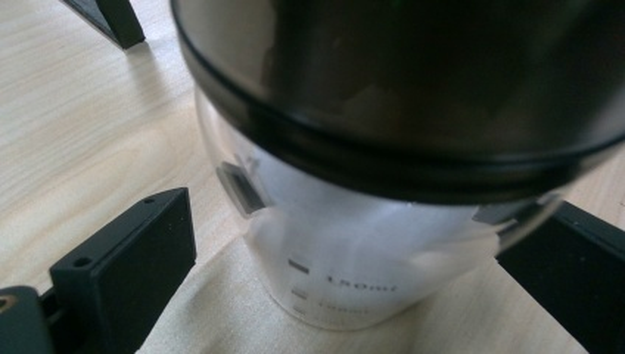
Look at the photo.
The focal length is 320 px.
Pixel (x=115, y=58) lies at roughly 17.2 cm from the camera.
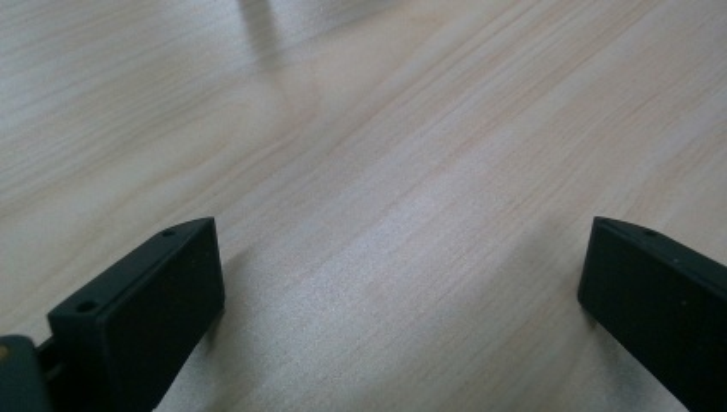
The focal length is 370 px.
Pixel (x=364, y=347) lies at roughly 11.2 cm from the camera.
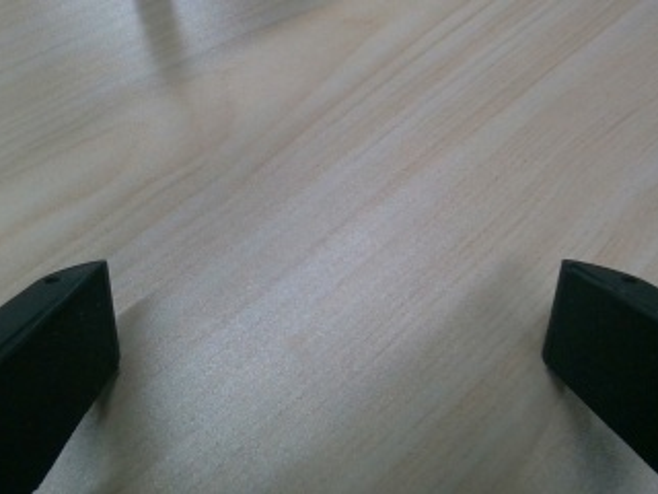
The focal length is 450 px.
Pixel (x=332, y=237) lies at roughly 13.6 cm from the camera.
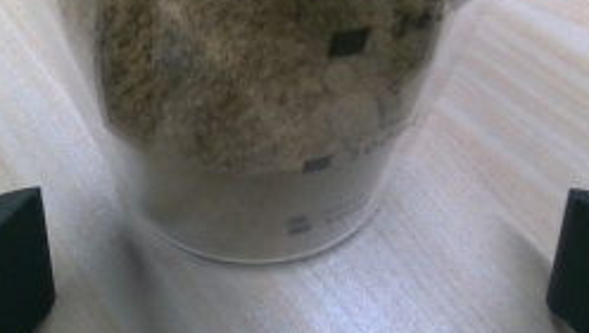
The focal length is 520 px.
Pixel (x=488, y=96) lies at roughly 12.4 cm from the camera.
